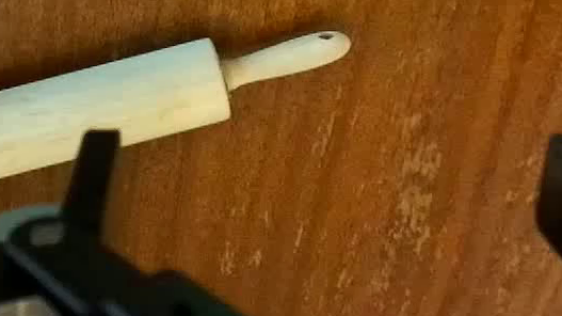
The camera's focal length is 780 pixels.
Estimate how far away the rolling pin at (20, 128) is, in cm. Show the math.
Actual size ≈ 5.6 cm
Endpoints: (10, 88), (31, 169)
Apparent size = √((31 − 10)² + (169 − 88)²) = 84 px
Depth = focal length × actual size ÷ apparent size = 780 × 5.6 ÷ 84 = 52.0 cm
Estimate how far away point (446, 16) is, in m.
0.573
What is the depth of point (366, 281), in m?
0.675
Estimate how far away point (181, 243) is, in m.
0.627
